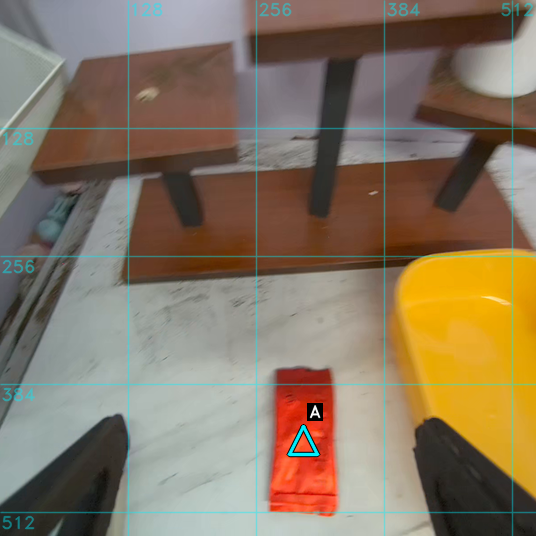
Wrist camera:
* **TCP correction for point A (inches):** right by 0.9 / down by 5.9
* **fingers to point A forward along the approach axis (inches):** 3.9
